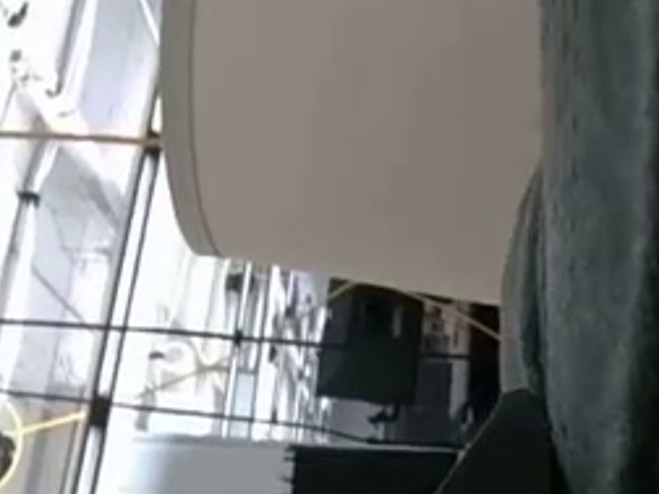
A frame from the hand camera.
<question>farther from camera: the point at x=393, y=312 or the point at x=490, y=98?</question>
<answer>The point at x=393, y=312</answer>
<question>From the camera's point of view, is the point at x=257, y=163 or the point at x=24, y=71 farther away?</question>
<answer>The point at x=24, y=71</answer>
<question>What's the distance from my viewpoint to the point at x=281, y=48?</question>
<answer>About 41.9 centimeters</answer>
